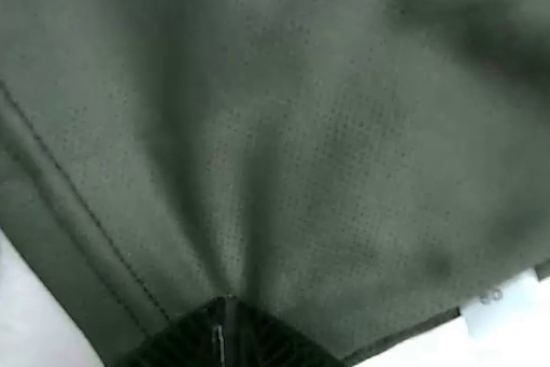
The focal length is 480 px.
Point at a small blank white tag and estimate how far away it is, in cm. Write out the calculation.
Location: (488, 313)
Opposite edges: (467, 324), (536, 287)
Size in the image = √((536 − 467)² + (324 − 287)²) = 78 px
Actual size ≈ 1.8 cm
Depth = focal length × actual size / size in the image = 480 × 1.8 / 78 = 11.1 cm
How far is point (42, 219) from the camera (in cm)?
11.8
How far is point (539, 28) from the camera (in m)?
0.105
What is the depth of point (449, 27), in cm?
10.8
